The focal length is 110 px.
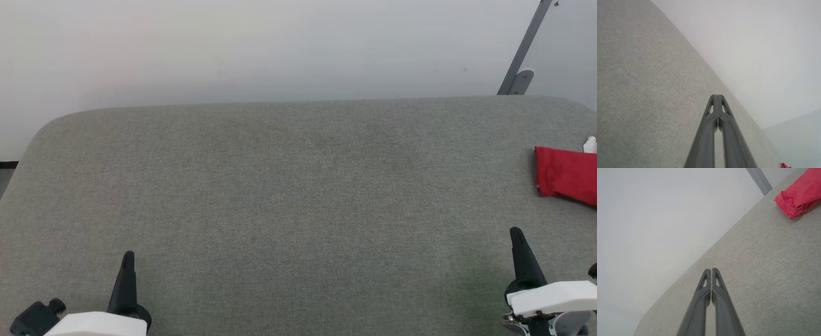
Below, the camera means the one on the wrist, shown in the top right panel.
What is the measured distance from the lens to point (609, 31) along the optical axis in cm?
19.8

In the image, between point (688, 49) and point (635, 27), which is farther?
point (688, 49)

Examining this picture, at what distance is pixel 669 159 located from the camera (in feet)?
0.553

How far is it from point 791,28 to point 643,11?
565 millimetres

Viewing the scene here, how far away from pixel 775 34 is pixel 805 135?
0.758 m

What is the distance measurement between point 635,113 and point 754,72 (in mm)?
574

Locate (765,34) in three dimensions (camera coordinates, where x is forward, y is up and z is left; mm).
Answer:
(500, 226, -257)

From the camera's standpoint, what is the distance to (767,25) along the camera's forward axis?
1.573ft

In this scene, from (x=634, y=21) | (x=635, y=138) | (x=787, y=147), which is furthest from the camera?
(x=787, y=147)

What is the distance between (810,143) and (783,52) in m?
0.736

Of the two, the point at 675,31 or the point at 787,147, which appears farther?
the point at 787,147

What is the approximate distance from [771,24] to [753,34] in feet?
0.285

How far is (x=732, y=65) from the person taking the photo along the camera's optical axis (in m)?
0.603

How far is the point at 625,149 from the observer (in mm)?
141

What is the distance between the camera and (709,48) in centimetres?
57.3

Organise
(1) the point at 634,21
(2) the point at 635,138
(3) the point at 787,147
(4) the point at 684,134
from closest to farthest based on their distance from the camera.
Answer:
1. (2) the point at 635,138
2. (4) the point at 684,134
3. (1) the point at 634,21
4. (3) the point at 787,147

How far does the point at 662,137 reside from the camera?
0.174 meters

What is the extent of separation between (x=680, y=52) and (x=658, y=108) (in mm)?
181

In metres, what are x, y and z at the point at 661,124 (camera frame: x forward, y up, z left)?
(0.182, -0.062, 0.071)

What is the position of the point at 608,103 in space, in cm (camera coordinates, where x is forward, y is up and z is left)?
(14.9, -2.4, 12.4)

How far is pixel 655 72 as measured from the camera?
223mm

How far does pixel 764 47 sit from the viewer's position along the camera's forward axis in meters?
0.531
